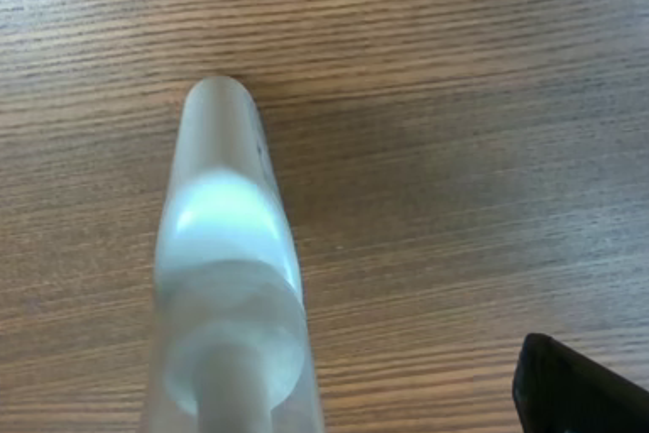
Tell me how far into the scene the spray bottle sits, measured from the camera. (Unit: centimeters) -> 8.2 cm.
How far is the spray bottle laterally from where the fingertips are (centimeters)? -> Left: 0.3 cm.
